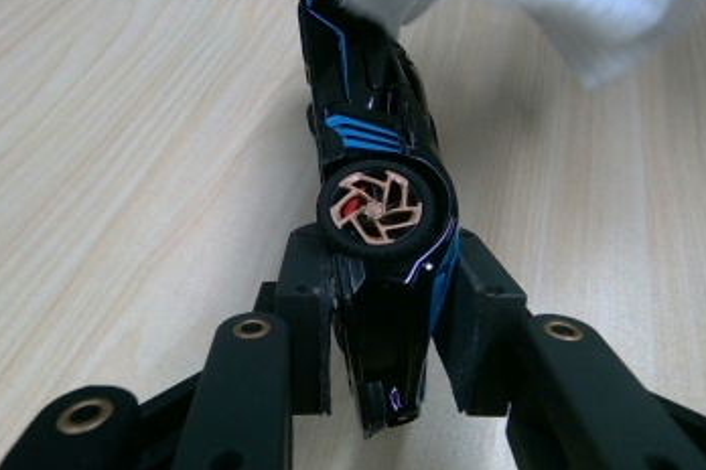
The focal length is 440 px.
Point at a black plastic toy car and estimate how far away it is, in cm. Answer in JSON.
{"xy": [386, 201], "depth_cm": 7.8}
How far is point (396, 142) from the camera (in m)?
0.09
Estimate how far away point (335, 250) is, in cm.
7.8
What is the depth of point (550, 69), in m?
0.20
